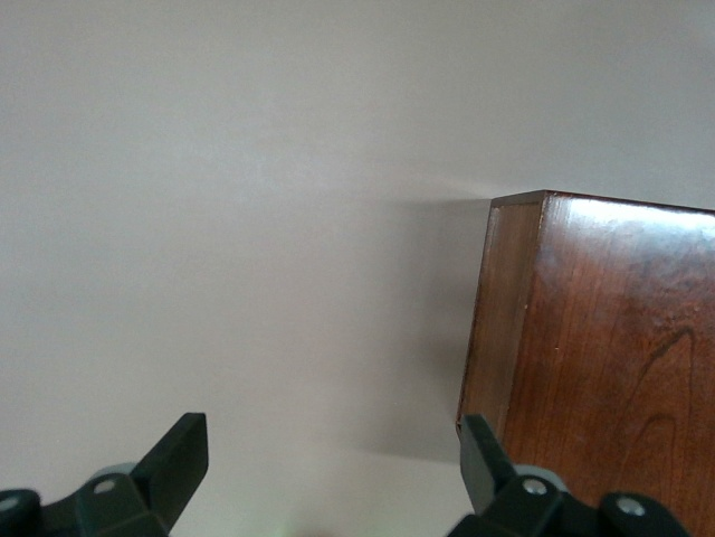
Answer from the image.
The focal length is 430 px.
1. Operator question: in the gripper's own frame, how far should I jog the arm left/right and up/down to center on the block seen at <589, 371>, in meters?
right 0.236 meters and down 0.058 meters
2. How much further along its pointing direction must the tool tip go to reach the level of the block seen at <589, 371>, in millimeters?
258 millimeters
